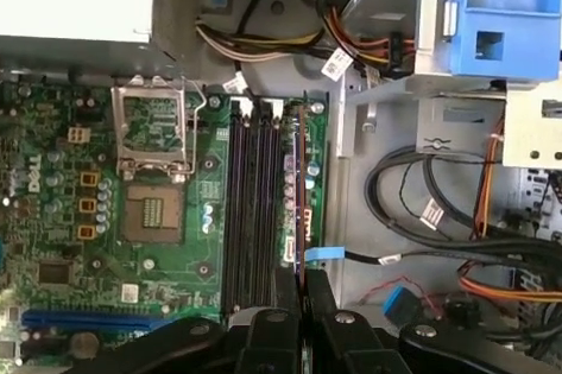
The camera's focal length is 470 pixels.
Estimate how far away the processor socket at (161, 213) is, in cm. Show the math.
True size ≈ 4.0 cm
Opposite edges: (125, 212), (183, 214)
Size in the image = √((183 − 125)² + (214 − 212)²) = 58 px
Depth = focal length × true size / size in the image = 470 × 4.0 / 58 = 32.4 cm
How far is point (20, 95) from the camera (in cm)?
32.3
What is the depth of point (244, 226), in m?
0.324
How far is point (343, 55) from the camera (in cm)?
30.0
